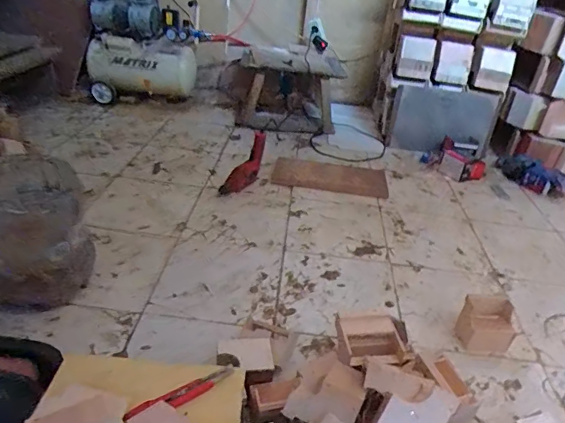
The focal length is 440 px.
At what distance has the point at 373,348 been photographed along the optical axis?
80.4cm

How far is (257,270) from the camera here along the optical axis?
1.165m

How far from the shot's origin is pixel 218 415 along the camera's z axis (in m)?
0.675

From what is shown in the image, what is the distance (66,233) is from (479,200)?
1338 millimetres

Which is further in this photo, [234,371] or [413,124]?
[413,124]

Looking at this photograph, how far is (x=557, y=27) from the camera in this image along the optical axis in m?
1.698

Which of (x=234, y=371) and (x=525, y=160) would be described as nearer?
(x=234, y=371)

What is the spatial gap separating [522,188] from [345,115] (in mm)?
814

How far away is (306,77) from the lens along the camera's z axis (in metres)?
2.006

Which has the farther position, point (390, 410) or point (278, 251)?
point (278, 251)

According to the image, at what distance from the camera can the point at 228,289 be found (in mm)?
1094

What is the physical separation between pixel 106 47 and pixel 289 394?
1902 mm

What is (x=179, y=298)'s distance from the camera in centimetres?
105.6

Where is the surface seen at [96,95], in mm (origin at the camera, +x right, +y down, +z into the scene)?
(-833, -520, 1994)

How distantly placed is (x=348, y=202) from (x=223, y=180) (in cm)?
42.6

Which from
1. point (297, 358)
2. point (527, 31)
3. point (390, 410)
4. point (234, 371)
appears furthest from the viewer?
point (527, 31)

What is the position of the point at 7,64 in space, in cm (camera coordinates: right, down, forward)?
(-136.3, -72.9, 220.8)

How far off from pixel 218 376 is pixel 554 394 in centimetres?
70.1

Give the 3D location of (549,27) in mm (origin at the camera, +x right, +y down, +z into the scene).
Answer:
(1024, -707, 1706)

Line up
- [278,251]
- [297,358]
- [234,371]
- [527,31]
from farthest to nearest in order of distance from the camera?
[527,31] > [278,251] > [297,358] > [234,371]

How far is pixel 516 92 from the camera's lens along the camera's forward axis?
1829 mm

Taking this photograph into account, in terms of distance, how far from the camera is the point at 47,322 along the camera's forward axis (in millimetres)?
944

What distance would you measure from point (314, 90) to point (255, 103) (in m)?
0.287
